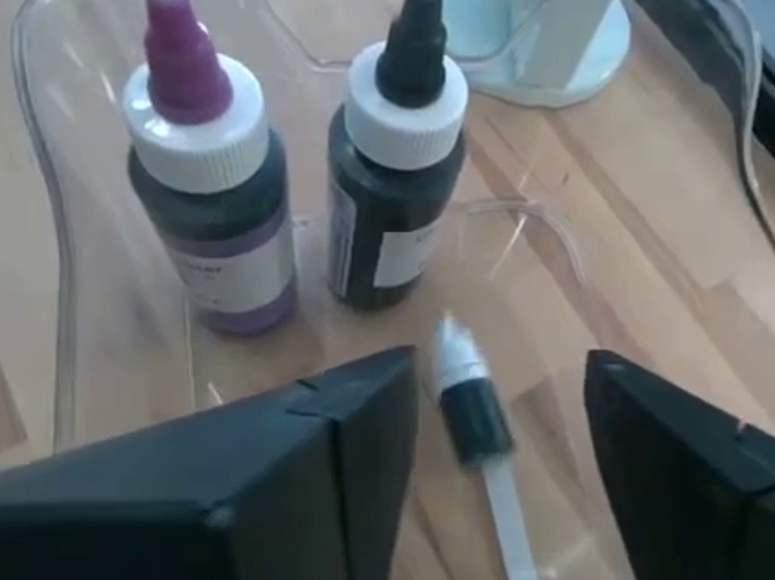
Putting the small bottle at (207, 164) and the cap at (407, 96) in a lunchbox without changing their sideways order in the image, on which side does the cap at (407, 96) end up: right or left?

right

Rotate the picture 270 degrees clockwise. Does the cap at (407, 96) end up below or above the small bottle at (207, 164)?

above

